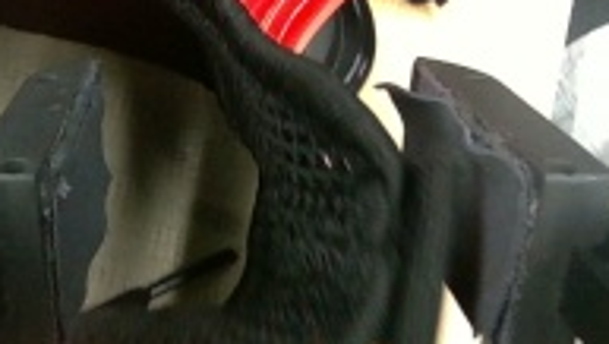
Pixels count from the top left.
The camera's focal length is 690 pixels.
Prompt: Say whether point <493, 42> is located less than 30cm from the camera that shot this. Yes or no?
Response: no

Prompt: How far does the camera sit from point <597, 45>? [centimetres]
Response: Around 57.5cm.

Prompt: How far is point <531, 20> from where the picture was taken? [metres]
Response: 0.528m or so.

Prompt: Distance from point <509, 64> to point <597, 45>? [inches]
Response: It's about 3.9in.

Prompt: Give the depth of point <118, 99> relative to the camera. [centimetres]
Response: Looks like 15.9cm.

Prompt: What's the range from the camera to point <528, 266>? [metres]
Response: It's about 0.087m away.

